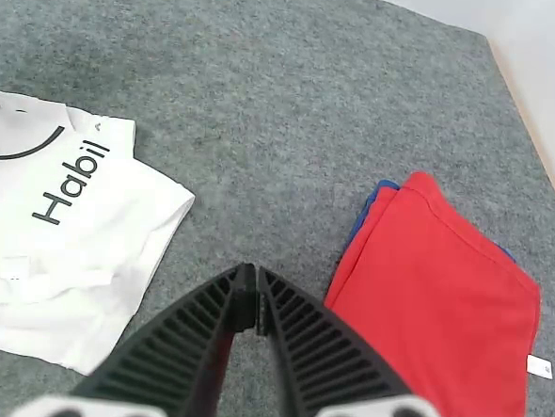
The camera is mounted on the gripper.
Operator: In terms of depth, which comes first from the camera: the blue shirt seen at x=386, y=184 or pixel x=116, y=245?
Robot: pixel x=116, y=245
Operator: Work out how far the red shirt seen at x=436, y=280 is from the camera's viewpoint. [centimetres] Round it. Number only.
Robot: 33
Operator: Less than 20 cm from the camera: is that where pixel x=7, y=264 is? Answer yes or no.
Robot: No
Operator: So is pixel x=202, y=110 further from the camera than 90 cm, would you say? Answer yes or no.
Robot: No
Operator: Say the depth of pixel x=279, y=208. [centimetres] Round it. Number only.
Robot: 34
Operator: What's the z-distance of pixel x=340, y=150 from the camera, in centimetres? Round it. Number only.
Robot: 40
